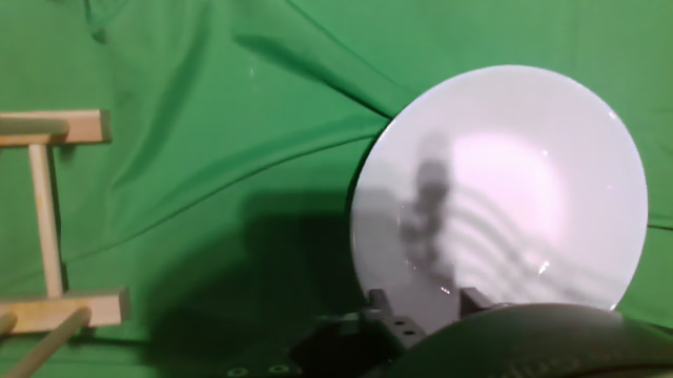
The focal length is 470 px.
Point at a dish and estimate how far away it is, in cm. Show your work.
Pixel: (498, 209)
Opposite edges: (351, 213), (643, 175)
Apparent span = √((643 - 351)² + (213 - 175)²) = 294 px
Actual span ≈ 20.2 cm
Distance = focal length × actual span / apparent span = 470 × 20.2 / 294 = 32.3 cm
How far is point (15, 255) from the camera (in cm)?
30.0
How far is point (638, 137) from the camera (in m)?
0.351
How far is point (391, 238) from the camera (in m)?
0.319
